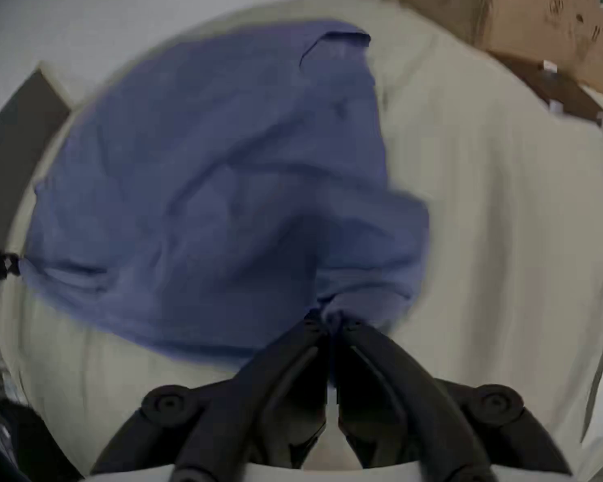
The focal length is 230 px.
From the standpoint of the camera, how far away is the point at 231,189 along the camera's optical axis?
0.128m

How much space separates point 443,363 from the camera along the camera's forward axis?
8.1 cm

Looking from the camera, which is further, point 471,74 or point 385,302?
point 471,74

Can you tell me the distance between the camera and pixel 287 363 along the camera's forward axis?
71 millimetres

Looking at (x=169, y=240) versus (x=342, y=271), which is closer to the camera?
(x=342, y=271)

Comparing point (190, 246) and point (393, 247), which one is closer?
point (393, 247)

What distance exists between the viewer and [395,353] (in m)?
0.069

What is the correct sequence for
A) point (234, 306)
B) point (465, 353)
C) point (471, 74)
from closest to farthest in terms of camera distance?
point (465, 353) < point (234, 306) < point (471, 74)

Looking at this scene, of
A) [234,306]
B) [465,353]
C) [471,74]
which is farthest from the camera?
[471,74]

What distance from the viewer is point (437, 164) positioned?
11.4 cm

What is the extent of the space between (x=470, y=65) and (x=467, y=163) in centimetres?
15.4

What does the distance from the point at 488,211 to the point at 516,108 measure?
0.132 m

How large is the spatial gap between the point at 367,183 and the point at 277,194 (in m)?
0.049

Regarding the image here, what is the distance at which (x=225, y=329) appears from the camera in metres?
0.111

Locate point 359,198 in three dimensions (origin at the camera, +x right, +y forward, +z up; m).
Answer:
(0.029, 0.112, 0.021)

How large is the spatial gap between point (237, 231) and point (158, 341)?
3.22 inches

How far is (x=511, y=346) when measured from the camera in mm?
73

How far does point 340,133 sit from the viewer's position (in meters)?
0.129

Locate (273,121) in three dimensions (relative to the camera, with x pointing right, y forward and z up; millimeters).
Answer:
(-20, 138, 78)

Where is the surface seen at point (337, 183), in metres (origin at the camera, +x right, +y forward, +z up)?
(0.019, 0.117, 0.030)

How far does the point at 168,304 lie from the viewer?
0.117 m

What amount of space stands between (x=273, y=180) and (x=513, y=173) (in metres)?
0.154

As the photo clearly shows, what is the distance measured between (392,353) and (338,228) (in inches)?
2.46
